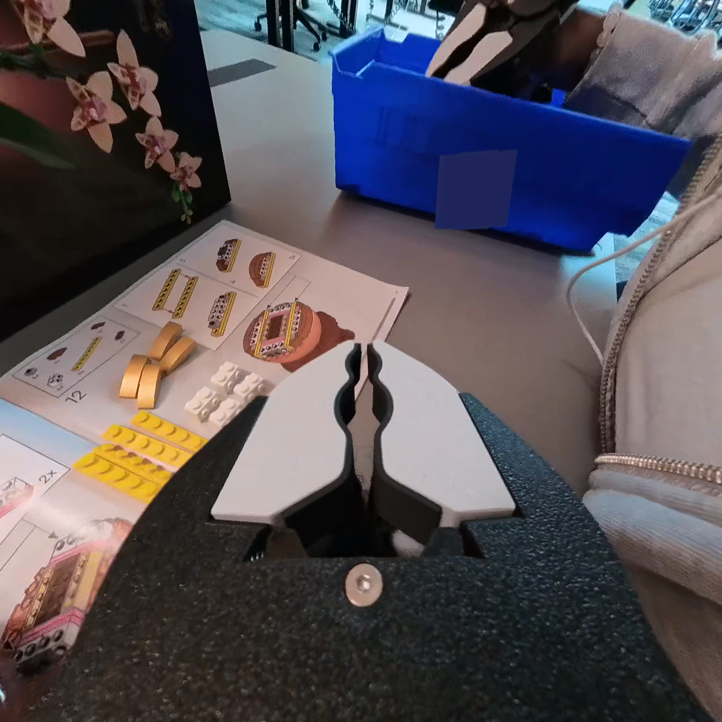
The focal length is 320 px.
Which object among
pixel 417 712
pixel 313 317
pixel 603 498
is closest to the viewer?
pixel 417 712

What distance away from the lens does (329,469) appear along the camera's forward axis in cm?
7.3

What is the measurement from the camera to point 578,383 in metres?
0.233

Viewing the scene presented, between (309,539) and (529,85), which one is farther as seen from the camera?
(529,85)

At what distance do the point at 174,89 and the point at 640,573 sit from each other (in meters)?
0.381

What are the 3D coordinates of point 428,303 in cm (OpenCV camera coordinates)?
(5.5, -4.7, 26.0)

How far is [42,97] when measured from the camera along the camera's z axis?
0.156 m

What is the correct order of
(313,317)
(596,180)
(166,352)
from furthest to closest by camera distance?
(596,180) → (313,317) → (166,352)

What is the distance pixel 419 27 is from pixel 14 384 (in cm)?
507.0

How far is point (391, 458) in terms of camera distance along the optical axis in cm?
7.5

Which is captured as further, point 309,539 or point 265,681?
point 309,539

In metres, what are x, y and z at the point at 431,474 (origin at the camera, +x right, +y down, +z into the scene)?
(0.016, 0.026, 0.071)

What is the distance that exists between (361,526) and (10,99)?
25.7 cm

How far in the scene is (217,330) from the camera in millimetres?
213

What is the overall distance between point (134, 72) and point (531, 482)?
10.96 inches

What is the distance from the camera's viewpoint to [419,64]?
38.4cm

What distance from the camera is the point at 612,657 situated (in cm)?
4.1

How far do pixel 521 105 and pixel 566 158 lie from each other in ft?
0.185

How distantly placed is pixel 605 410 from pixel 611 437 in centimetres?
1.9

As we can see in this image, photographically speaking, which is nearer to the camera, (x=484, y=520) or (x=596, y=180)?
(x=484, y=520)

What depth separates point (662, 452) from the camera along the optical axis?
0.133 meters

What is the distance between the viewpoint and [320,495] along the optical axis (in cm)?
6.7

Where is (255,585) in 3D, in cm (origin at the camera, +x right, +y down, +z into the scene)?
(-1.7, 3.5, 4.9)
